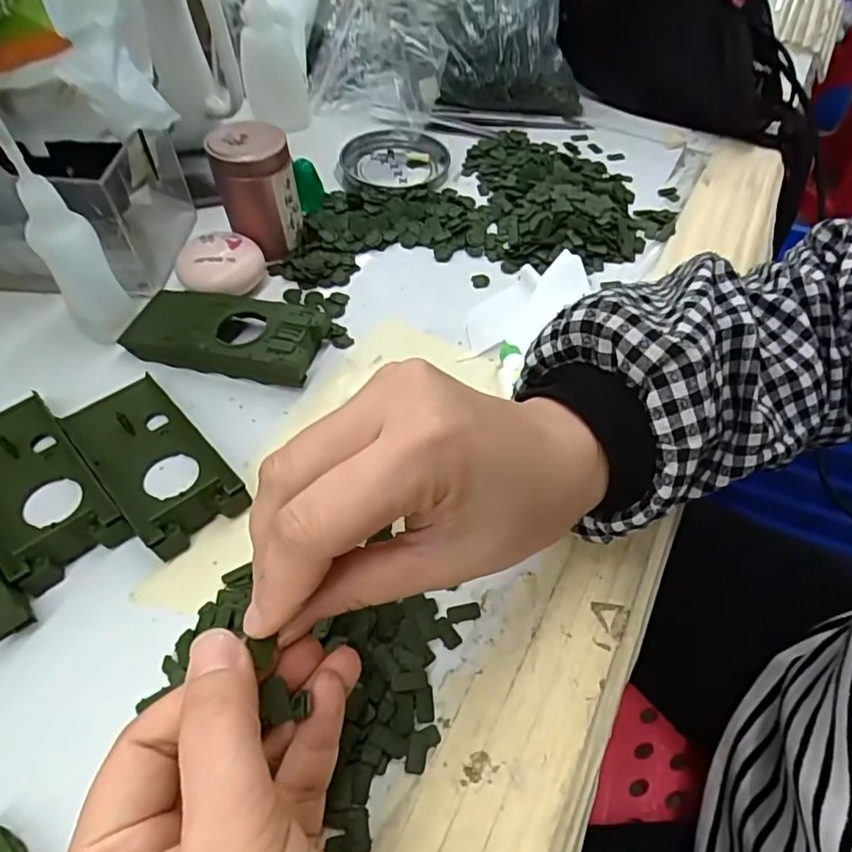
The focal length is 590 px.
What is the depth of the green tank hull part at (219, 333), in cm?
32.0
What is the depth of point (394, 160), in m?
0.433
